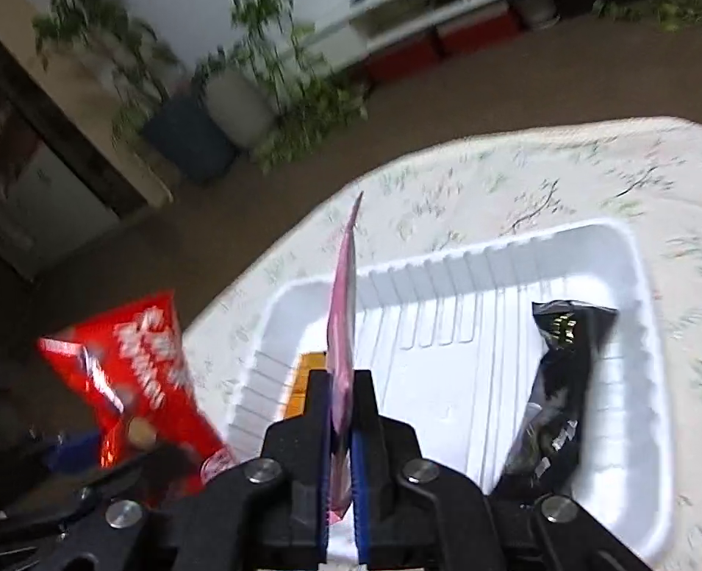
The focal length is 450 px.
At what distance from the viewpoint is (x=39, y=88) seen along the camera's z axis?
7.303ft

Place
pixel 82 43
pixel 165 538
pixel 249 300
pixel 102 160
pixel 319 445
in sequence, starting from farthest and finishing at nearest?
pixel 102 160, pixel 82 43, pixel 249 300, pixel 319 445, pixel 165 538

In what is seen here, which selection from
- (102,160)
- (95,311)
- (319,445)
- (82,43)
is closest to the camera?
(319,445)

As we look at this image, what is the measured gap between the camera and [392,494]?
7.6cm

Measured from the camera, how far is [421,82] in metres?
1.76

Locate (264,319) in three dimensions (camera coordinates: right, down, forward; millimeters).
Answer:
(-68, 27, 350)

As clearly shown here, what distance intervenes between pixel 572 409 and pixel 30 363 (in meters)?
3.64

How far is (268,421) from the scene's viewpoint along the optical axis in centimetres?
31.7

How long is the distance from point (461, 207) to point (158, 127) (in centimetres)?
228.4

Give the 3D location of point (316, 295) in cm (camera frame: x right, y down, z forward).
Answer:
(-2.7, 0.8, 35.2)

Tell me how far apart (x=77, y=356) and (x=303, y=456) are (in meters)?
0.15

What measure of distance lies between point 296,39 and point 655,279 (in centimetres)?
188.8

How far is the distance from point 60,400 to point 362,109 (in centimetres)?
215.8

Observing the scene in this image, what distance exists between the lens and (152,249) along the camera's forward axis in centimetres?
237.8

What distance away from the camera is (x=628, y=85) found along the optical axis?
1.03m

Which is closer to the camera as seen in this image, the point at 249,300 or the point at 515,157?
the point at 515,157

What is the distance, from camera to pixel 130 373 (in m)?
0.19

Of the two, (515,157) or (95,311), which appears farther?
(95,311)

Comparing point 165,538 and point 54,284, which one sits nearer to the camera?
point 165,538

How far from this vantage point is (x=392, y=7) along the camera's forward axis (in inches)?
67.19

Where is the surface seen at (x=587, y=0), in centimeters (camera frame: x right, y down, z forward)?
(97.2, -113.6, 137.1)

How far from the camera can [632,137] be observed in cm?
28.4

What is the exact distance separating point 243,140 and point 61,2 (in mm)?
1391
